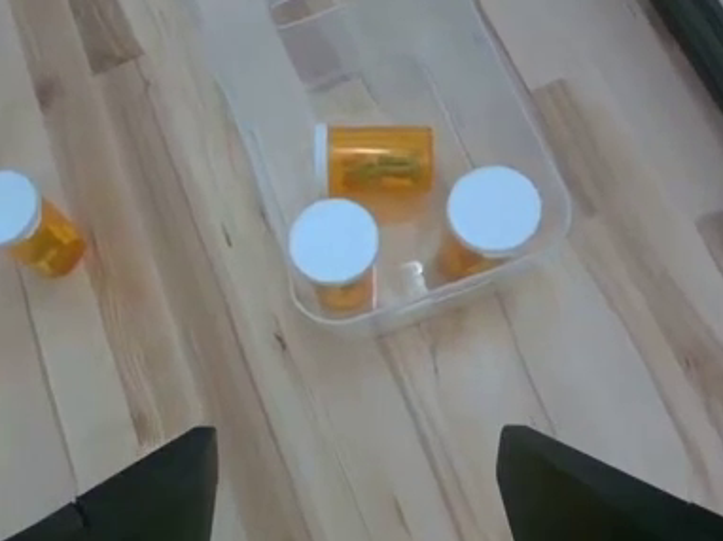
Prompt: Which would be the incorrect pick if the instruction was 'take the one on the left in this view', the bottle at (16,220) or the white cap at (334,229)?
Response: the white cap

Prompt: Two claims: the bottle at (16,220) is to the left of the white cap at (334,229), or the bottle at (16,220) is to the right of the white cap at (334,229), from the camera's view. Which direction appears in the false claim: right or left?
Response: right

